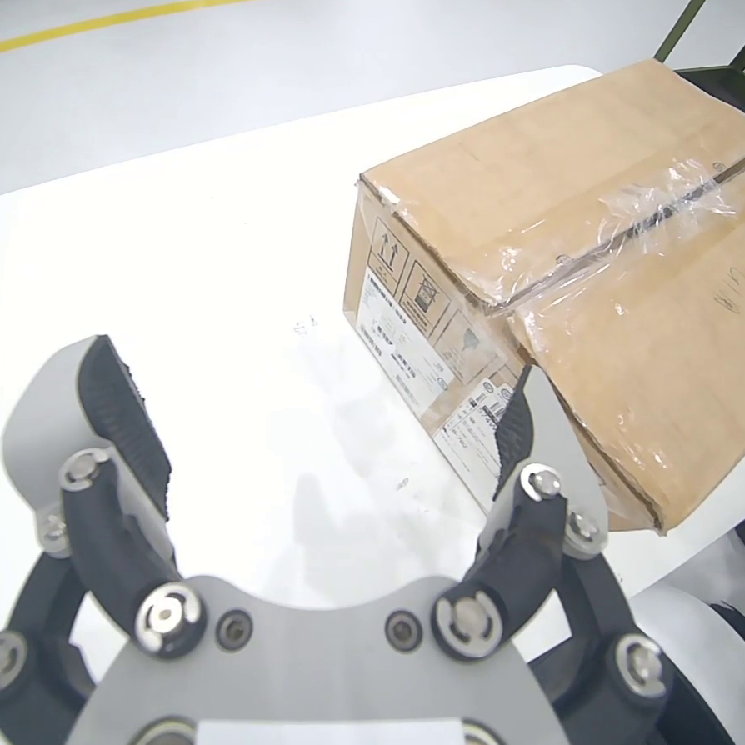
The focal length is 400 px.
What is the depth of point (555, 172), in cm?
24.9
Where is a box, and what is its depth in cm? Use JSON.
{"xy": [613, 231], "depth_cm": 22.8}
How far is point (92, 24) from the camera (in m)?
1.649
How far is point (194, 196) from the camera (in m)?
0.447
